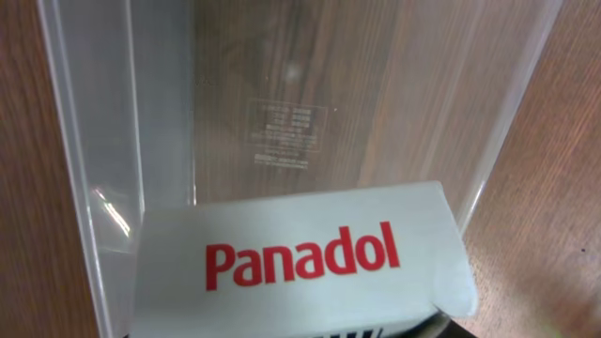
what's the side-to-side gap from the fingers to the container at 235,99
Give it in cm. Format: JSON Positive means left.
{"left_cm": 4.0}
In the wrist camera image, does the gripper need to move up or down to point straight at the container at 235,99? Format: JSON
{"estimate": "up"}
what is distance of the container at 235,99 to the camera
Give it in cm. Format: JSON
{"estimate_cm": 18.7}
